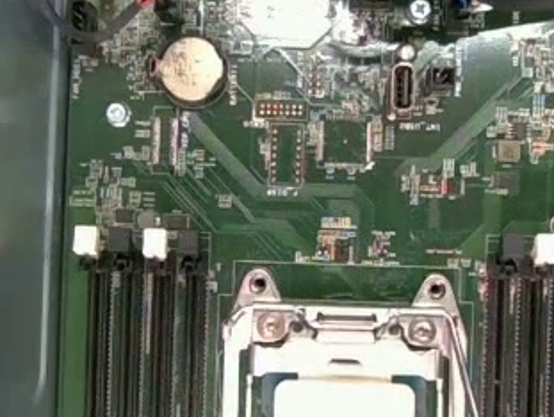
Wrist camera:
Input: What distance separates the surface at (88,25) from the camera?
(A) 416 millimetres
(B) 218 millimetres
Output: (B)
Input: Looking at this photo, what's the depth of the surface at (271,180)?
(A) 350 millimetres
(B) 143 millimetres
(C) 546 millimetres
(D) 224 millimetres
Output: (D)
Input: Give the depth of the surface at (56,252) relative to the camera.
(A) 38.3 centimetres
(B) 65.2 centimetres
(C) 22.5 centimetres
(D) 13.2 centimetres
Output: (C)
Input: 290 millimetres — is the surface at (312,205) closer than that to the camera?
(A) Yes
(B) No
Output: (A)
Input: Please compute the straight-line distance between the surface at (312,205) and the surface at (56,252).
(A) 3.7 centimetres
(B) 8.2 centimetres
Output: (B)
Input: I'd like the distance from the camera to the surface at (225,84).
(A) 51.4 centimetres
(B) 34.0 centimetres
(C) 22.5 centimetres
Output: (C)
